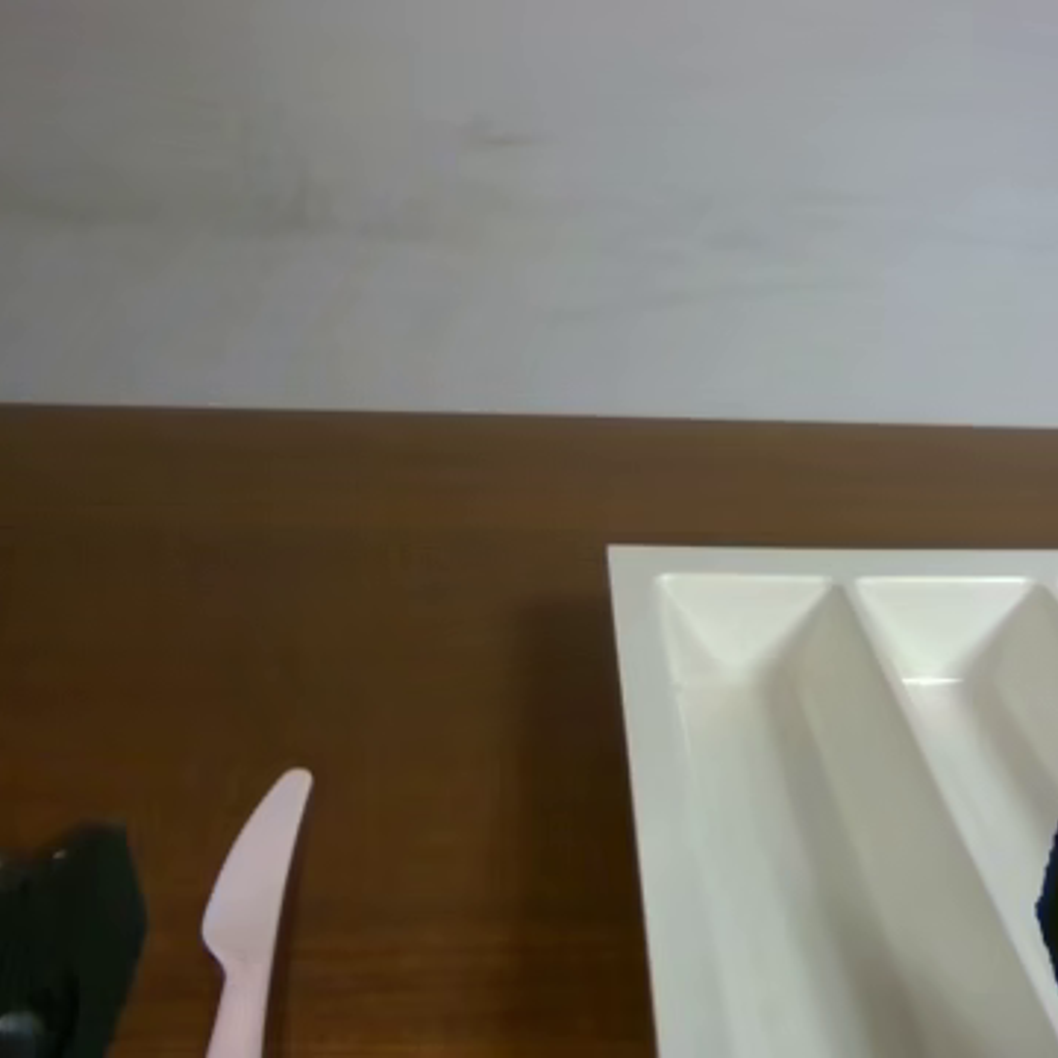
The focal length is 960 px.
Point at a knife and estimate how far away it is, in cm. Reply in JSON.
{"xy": [248, 897], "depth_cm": 28.3}
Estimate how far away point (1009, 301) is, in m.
0.596
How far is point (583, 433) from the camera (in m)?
0.590
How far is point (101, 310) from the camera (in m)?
0.570
